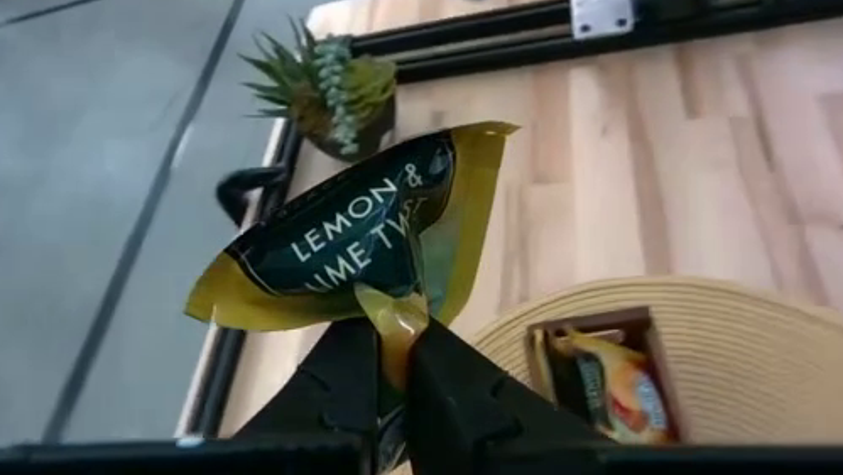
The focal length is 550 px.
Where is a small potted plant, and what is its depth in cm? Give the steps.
Position in the image: (325, 85)
Endpoints: (296, 124), (346, 36)
Size in pixels = √((346 − 296)² + (124 − 36)²) = 101 px
True size ≈ 9.3 cm
Distance = focal length × true size ÷ size in pixels = 550 × 9.3 ÷ 101 = 50.6 cm
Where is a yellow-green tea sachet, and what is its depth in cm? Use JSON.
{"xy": [347, 237], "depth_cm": 8.9}
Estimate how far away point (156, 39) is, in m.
2.766
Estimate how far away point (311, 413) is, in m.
0.064
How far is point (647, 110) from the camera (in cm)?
46.4
